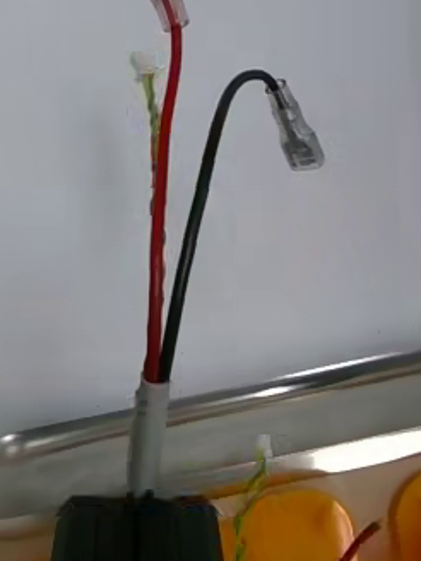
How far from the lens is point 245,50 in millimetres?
228

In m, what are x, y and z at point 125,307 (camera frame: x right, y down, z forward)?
(-0.032, 0.010, 0.257)

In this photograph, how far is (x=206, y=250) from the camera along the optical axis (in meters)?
0.253

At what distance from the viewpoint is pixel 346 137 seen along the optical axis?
24.4cm

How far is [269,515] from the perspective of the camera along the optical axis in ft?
0.954

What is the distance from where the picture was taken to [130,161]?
0.778 feet

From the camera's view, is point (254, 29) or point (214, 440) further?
point (214, 440)

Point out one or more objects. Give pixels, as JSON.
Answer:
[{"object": "red lead", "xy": [163, 153]}, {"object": "cable", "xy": [146, 419]}, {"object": "black lead", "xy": [194, 223]}]

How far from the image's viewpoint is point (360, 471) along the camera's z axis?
298mm

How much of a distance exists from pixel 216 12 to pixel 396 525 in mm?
223

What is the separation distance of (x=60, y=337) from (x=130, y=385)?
0.110 feet

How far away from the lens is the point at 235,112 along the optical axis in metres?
0.236

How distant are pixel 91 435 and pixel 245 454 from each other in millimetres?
60

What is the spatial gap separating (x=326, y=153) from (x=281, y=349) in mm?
78

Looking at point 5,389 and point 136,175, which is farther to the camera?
point 5,389

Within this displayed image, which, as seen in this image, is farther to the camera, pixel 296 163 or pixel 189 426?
pixel 189 426

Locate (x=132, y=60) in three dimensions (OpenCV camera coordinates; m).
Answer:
(-0.027, -0.076, 0.225)

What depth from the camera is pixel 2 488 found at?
10.17 inches
